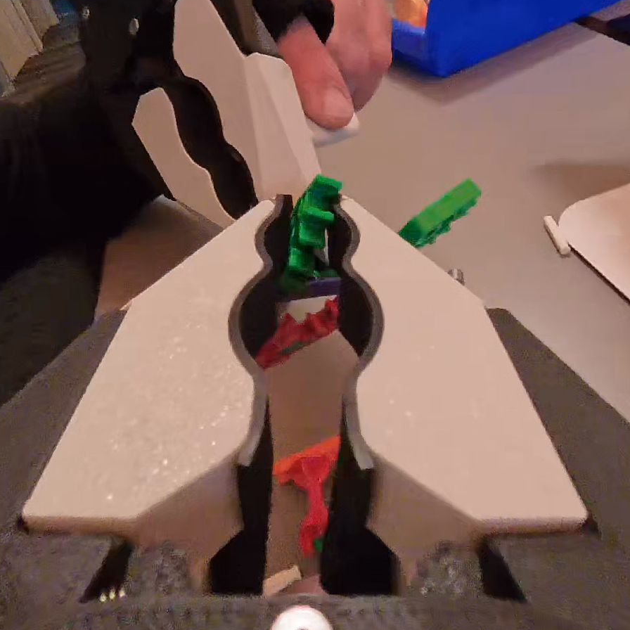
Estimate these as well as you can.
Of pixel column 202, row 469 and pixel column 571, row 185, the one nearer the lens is pixel column 202, row 469.
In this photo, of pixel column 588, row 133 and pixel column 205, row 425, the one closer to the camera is pixel column 205, row 425.
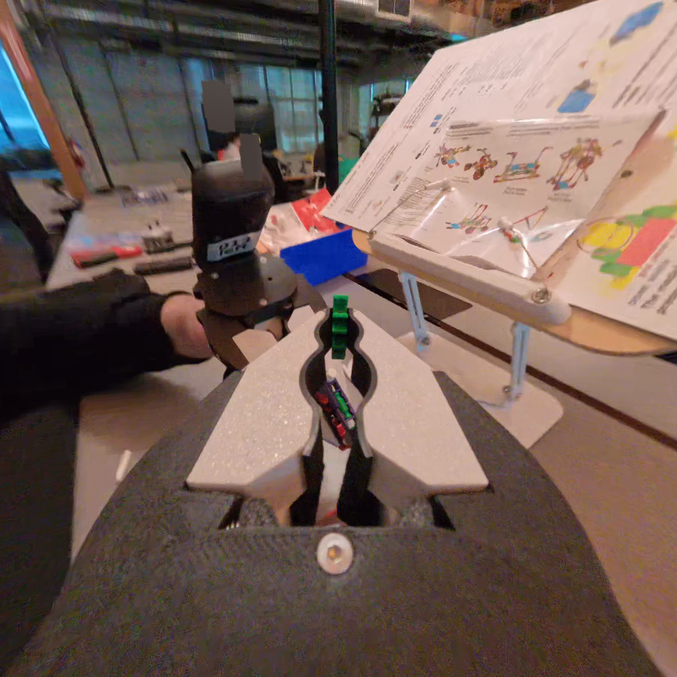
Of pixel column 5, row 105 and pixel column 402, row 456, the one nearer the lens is pixel column 402, row 456.
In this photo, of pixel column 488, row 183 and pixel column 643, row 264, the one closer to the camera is pixel column 643, row 264.
